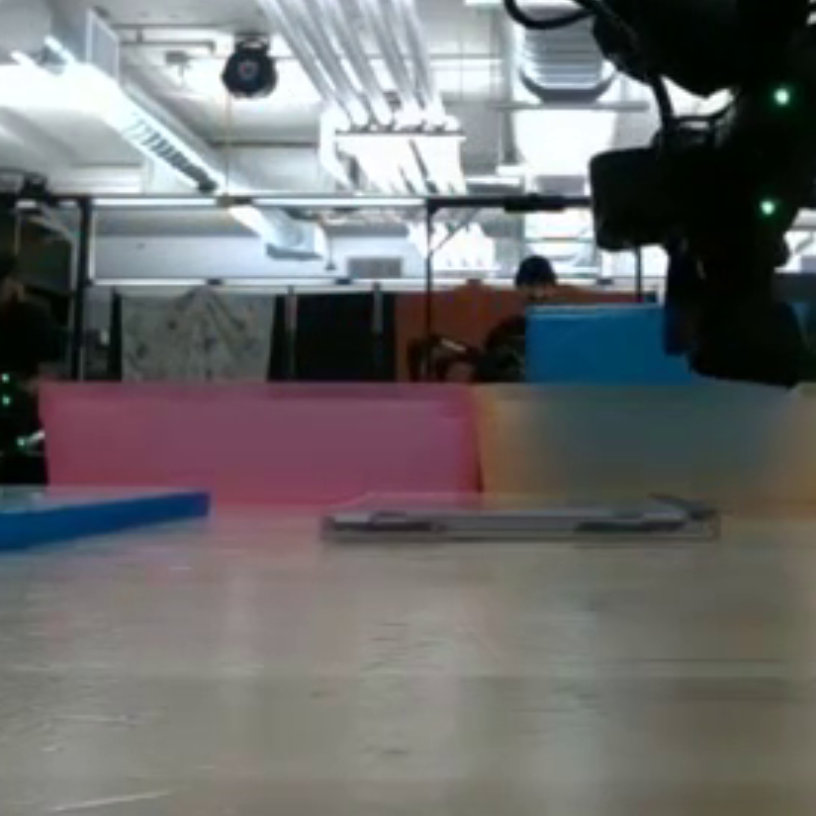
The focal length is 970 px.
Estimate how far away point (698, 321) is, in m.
0.48
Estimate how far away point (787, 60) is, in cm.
44.3
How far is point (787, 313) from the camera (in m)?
0.49
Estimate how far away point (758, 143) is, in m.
0.47
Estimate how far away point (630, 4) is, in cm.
47.4
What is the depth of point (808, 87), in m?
0.44
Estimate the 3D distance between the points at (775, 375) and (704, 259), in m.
0.07
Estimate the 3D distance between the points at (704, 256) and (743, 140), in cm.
6.6
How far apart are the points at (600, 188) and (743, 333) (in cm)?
10.5
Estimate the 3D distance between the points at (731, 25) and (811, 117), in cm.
5.9
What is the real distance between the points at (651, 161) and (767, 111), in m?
0.07
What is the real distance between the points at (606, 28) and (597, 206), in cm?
9.1
